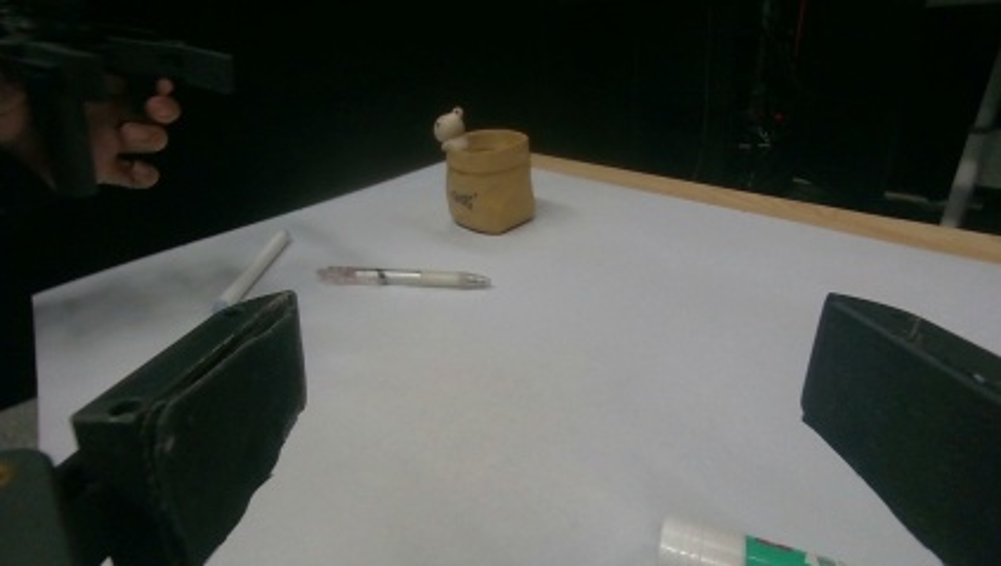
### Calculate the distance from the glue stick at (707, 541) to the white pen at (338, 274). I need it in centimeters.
33.3 centimeters

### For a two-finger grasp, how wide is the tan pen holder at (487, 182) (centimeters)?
7.4 centimeters

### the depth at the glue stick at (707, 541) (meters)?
0.164 meters

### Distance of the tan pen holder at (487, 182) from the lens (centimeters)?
44.3 centimeters

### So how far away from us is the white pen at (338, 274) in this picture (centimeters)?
41.7 centimeters

